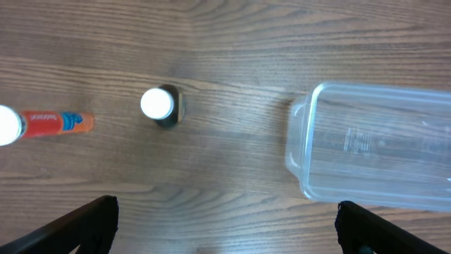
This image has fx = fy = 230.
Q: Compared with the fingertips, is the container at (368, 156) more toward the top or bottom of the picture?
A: top
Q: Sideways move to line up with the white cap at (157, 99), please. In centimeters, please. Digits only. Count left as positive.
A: 6.7
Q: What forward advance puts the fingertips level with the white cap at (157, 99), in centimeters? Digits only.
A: 14.2
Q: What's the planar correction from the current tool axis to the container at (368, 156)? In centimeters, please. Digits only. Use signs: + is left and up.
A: (-22.1, -12.3)
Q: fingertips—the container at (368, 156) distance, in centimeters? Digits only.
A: 34.0
